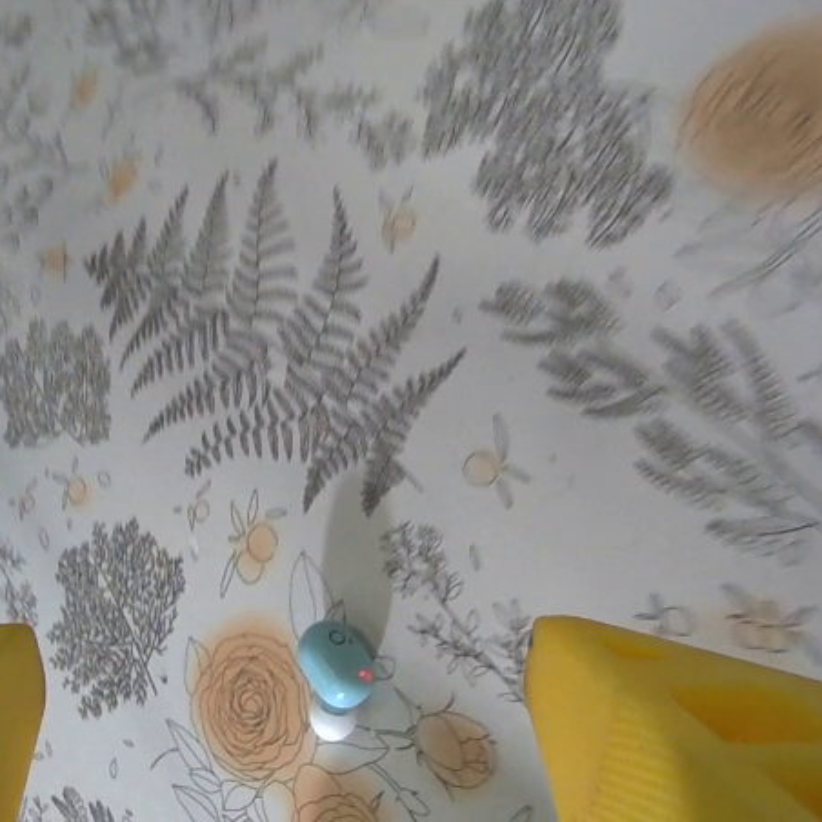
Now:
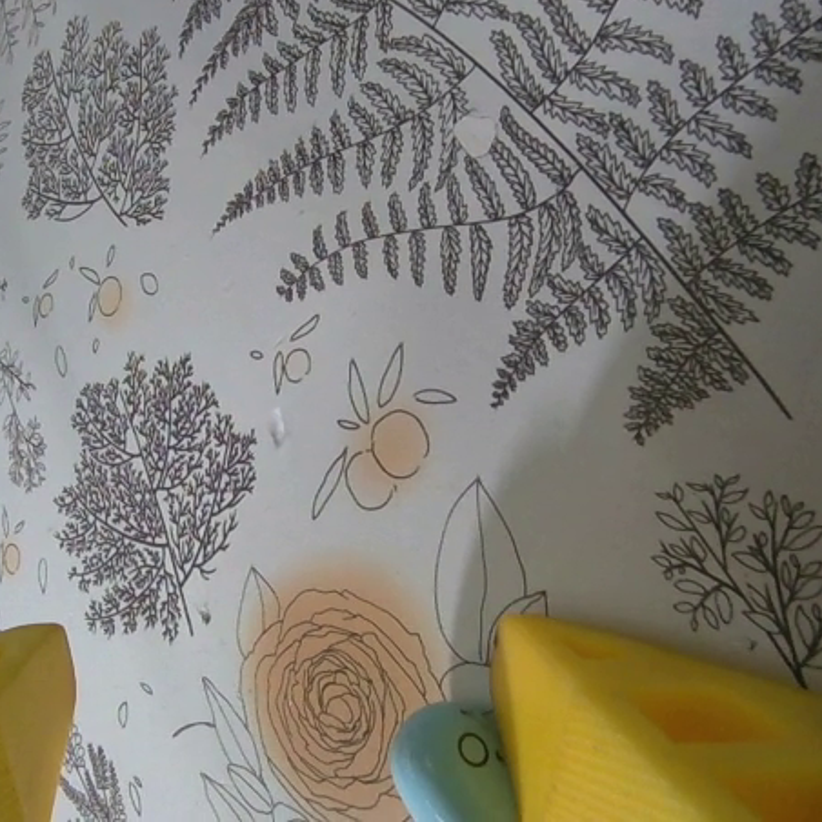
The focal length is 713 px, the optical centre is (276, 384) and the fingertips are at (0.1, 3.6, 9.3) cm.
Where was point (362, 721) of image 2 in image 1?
[264, 707]
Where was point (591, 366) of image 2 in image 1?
[343, 484]
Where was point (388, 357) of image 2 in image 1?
[250, 497]
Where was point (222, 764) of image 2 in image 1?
[185, 772]
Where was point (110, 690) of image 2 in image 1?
[102, 754]
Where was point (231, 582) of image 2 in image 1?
[178, 652]
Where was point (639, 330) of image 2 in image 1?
[360, 463]
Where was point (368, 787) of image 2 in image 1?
[273, 746]
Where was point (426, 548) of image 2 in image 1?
[283, 595]
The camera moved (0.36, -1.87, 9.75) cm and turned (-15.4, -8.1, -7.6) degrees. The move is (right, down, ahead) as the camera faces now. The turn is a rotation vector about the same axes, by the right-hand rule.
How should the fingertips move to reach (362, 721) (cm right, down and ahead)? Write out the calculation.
Same point in image 1: (264, 707)
Lens distortion: small
Corrected for the turn = (264, 707) rotated by (15.4, 8.1, 7.6) degrees = (335, 500)
Shift in y = 500 − 721 = -221 px
Pixels from centre = 500 − 384 = 116 px
Depth = (focal length × move down − pixels from centre × move ahead) / shift = (713 × (-1.87) − 116 × 9.75) / (-221) = (-1333.31 − 1131) / (-221) = -2464.31 / (-221) = 11.2 cm
Right of the camera = (x − centre x) × depth / focal length = (362 − 276) × 11.2 / 713 = 1.4 cm
Down from the camera = (y − centre y) × depth / focal length = (721 − 384) × 11.2 / 713 = 5.3 cm
From the fingertips = (right, down, depth) − fingertips = (1.4, 5.3, 11.2) − (0.1, 3.6, 9.3) = (1.3, 1.7, 1.9) cm
Would the fingertips close on that exact spot? no
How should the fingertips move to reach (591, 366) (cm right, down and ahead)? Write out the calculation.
Same point in image 1: (343, 484)
Lens distortion: small
Corrected for the turn = (343, 484) rotated by (15.4, 8.1, 7.6) degrees = (445, 307)
Shift in x = 445 − 591 = -146 px
Pixels from centre = 445 − 276 = 169 px
Depth = (focal length × move right − pixels from centre × move ahead) / shift = (713 × 0.36 − 169 × 9.75) / (-146) = (256.68 − 1647.75) / (-146) = -1391.07 / (-146) = 9.5 cm
Right of the camera = (x − centre x) × depth / focal length = (591 − 276) × 9.5 / 713 = 4.2 cm
Down from the camera = (y − centre y) × depth / focal length = (366 − 384) × 9.5 / 713 = -0.2 cm
From the fingertips = (right, down, depth) − fingertips = (4.2, -0.2, 9.5) − (0.1, 3.6, 9.3) = (4.1, -3.8, 0.2) cm
Would the fingertips close on that exact spot? no
